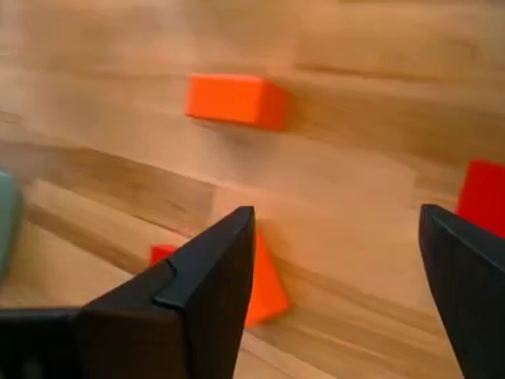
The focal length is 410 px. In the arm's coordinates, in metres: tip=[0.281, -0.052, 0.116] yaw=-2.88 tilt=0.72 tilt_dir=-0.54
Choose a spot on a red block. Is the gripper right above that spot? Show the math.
Red block: pixel (494, 196)
Spot straight below the gripper: (451, 214)
Gap right in the image ≈ 0.021 m
Gap up in the image ≈ 0.009 m
Image right, in the arm's axes = (cos(yaw), sin(yaw)) = (cos(-2.88), sin(-2.88)) = (-0.966, -0.259)
Image up, in the arm's axes = (-sin(yaw), cos(yaw)) = (0.259, -0.966)
Move = gap right · image right + gap up · image up = 0.021 · (-0.966, -0.259) + 0.009 · (0.259, -0.966) = (-0.018, -0.014) m
Target = tip + move = (0.281, -0.052) + (-0.018, -0.014) = (0.263, -0.066) m
Distance to move = √((-0.018)² + (-0.014)²) = 0.023 m
Lined up (within 0.02 m)? 0.023 ≥ 0.02, so no
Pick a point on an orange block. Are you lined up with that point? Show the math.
Orange block: pixel (242, 99)
Spot straight below the gripper: (451, 214)
Gap right in the image ≈ -0.115 m
Gap up in the image ≈ 0.070 m
Image right, in the arm's axes = (cos(yaw), sin(yaw)) = (cos(-2.88), sin(-2.88)) = (-0.966, -0.259)
Image up, in the arm's axes = (-sin(yaw), cos(yaw)) = (0.259, -0.966)
Move = gap right · image right + gap up · image up = -0.115 · (-0.966, -0.259) + 0.070 · (0.259, -0.966) = (0.129, -0.038) m
Target = tip + move = (0.281, -0.052) + (0.129, -0.038) = (0.410, -0.090) m
Distance to move = √(0.129² + (-0.038)²) = 0.134 m
Lined up (within 0.02 m)? 0.134 ≥ 0.02, so no
